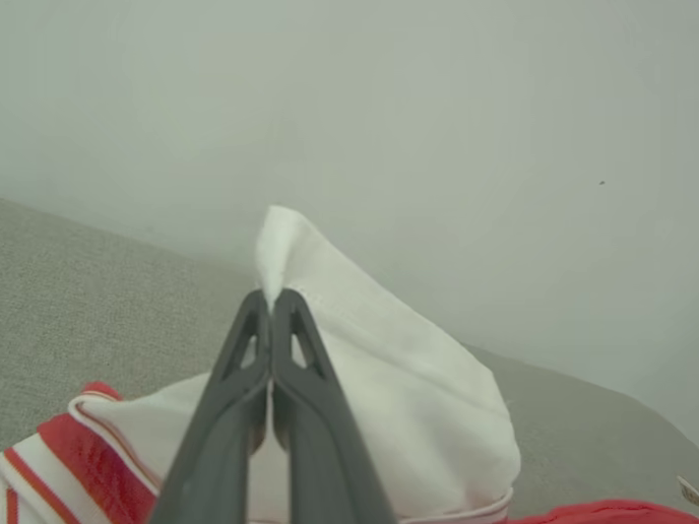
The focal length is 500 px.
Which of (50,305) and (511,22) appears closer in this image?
(50,305)

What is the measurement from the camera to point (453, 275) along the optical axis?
0.68 m

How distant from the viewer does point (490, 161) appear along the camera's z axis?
0.61 meters

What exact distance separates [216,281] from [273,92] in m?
0.23

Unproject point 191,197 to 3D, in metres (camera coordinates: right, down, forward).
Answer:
(-0.174, -0.071, 0.528)

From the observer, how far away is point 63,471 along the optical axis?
16.2cm

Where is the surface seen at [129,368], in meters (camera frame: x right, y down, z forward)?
(-0.111, 0.054, 0.238)

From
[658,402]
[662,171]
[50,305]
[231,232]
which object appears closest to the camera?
[50,305]

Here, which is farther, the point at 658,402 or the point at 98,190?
the point at 658,402

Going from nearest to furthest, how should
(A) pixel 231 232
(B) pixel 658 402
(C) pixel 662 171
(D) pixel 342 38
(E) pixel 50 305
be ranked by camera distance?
(E) pixel 50 305, (D) pixel 342 38, (A) pixel 231 232, (C) pixel 662 171, (B) pixel 658 402

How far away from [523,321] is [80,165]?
0.62 metres

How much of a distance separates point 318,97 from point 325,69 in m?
0.03

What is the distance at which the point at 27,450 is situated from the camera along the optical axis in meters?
0.16

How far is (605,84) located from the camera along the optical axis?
1.978 ft

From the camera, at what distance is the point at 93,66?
436mm

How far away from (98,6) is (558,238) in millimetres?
602

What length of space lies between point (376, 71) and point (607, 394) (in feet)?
1.42

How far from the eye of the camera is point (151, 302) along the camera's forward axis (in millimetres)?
296

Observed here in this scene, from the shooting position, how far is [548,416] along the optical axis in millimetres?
443

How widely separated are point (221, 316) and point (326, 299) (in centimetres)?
22.0

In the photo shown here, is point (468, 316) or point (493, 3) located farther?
point (468, 316)

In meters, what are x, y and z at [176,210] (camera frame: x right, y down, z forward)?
(-0.192, -0.057, 0.531)

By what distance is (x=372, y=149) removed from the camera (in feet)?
1.84
